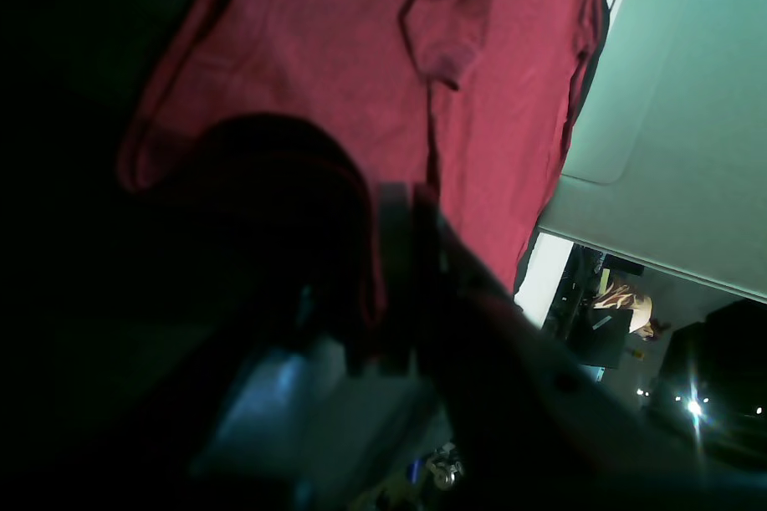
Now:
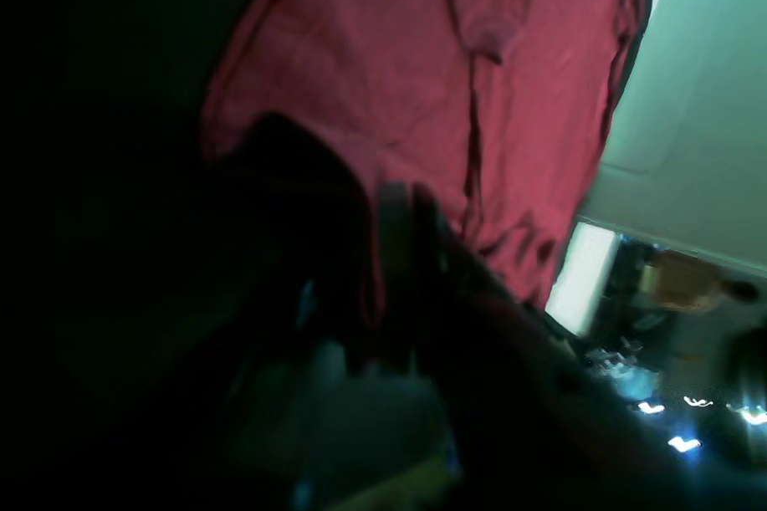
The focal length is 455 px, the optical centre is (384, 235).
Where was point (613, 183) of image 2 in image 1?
[573, 193]
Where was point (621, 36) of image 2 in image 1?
[580, 53]
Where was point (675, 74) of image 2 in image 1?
[632, 88]
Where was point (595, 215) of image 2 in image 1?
[556, 225]
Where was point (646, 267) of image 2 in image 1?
[603, 272]
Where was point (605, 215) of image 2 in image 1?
[566, 226]
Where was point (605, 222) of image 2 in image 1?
[565, 232]
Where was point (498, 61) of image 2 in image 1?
[455, 87]
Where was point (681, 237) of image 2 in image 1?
[637, 249]
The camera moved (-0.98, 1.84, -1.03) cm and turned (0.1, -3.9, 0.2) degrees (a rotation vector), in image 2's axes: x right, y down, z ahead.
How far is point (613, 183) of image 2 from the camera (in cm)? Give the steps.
Match in image 1: (573, 193)
Lens distortion: small
Without the rotation = (573, 193) rotated by (-0.1, 3.9, -0.2) degrees = (610, 192)
Disparity in y = 192 − 183 = 9 px, too small to triangulate
Depth by eye ≈ 79.5 cm
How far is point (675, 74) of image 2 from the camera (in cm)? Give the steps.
Match in image 1: (632, 88)
Lens distortion: small
Without the rotation = (632, 88) rotated by (-0.1, 3.9, -0.2) degrees = (673, 82)
Disparity in y = 82 − 74 = 8 px, too small to triangulate
Depth by eye ≈ 75.4 cm
